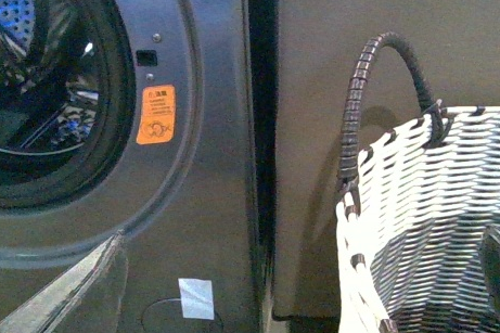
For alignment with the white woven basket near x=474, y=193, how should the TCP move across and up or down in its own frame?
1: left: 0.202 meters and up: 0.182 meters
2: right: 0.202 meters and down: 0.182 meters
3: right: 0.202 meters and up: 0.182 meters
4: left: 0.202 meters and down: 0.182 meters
2
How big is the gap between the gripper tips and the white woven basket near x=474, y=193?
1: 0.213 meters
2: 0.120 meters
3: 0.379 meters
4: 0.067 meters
3
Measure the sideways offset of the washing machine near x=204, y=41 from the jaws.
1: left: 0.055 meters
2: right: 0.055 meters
1
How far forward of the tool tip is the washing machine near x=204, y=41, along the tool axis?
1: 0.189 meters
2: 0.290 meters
2
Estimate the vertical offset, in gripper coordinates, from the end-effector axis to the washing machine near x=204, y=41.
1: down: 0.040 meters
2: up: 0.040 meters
1
